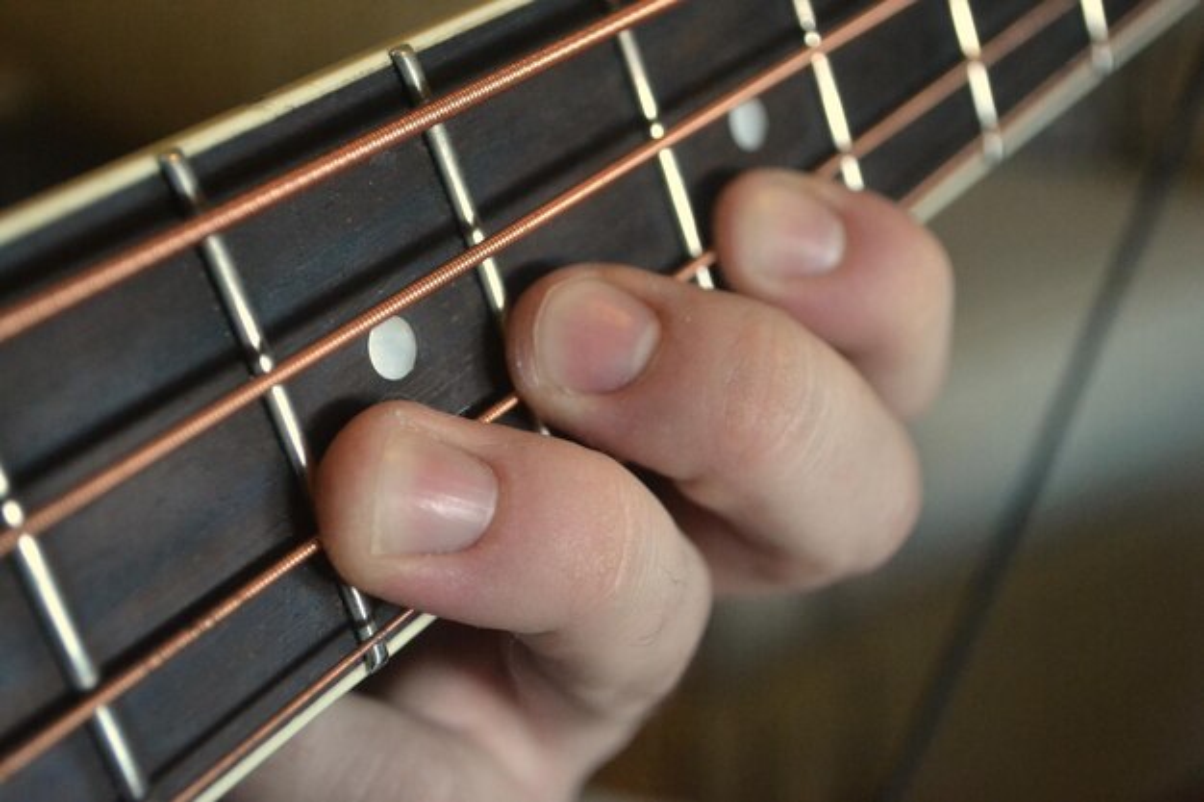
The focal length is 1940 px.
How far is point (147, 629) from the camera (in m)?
0.168
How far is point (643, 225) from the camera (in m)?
0.209
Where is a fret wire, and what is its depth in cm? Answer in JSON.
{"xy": [262, 366], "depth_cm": 17.3}
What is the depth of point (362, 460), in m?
0.175
